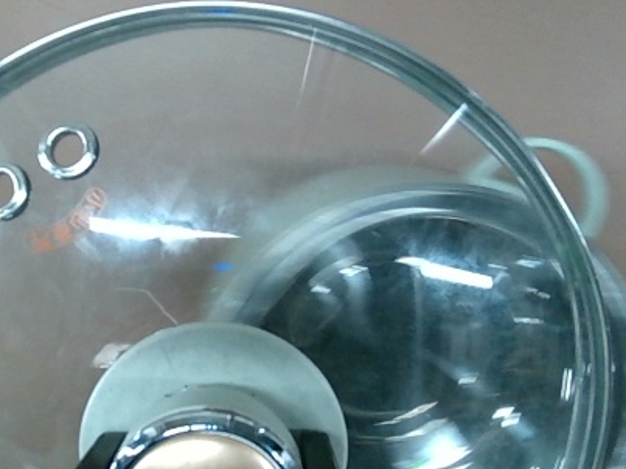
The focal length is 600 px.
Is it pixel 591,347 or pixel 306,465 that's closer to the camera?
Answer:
pixel 306,465
